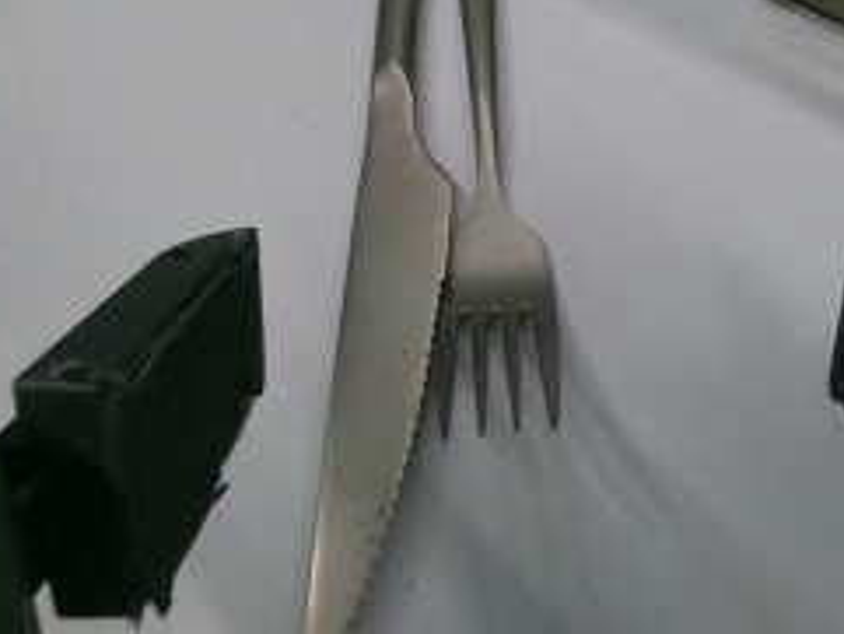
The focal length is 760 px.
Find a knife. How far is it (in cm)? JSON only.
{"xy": [404, 208], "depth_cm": 15.9}
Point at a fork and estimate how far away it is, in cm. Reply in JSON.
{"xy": [502, 278], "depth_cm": 14.9}
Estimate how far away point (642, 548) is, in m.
0.12
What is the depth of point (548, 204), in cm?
16.3
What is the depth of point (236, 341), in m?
0.08
